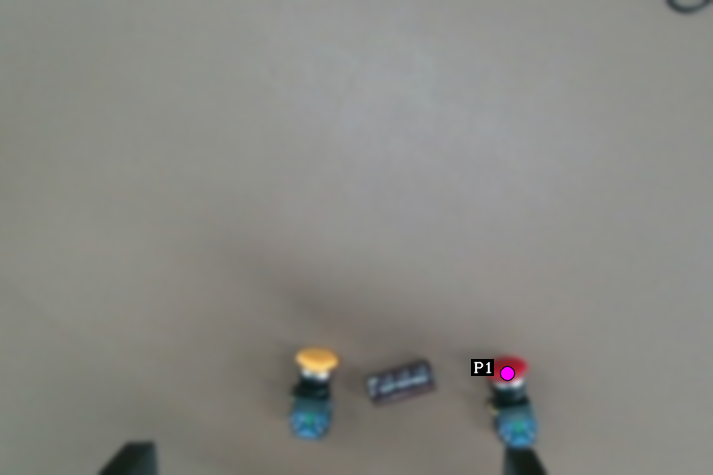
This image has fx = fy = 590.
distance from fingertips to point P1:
0.41 metres
